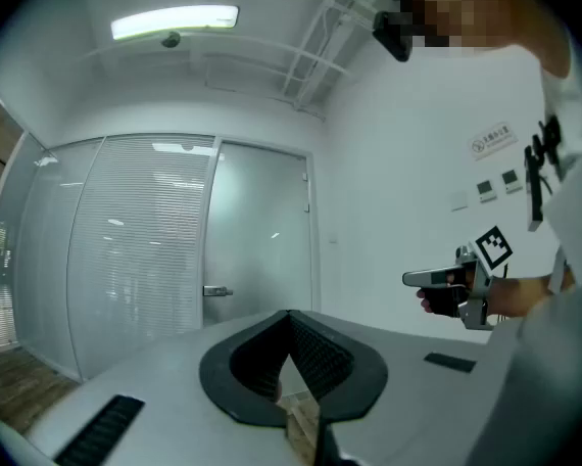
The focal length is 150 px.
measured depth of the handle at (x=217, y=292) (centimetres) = 99.1
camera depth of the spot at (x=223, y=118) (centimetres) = 119.2
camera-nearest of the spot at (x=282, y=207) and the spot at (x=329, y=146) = spot at (x=282, y=207)
